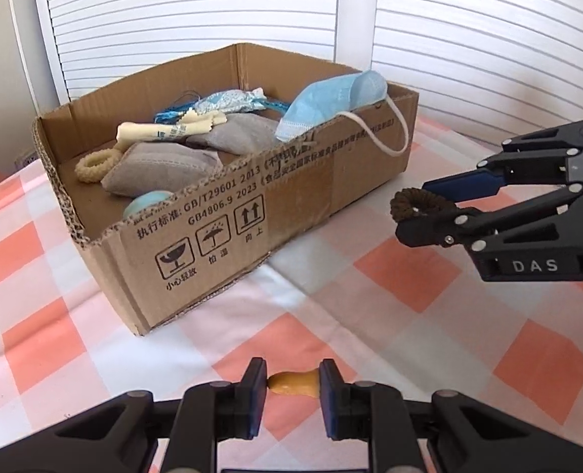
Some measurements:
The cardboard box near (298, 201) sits 235 millimetres from the camera.
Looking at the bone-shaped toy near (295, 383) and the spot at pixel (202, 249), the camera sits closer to the bone-shaped toy near (295, 383).
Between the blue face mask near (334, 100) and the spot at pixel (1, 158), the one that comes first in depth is the blue face mask near (334, 100).
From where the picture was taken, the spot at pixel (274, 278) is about 238 millimetres away.
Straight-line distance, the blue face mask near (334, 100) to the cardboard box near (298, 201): 82 millimetres.
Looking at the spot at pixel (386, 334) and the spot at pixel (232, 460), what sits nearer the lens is the spot at pixel (232, 460).
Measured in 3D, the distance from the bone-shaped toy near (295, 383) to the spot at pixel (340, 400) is 56 millimetres.
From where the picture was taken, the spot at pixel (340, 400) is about 96 millimetres away.
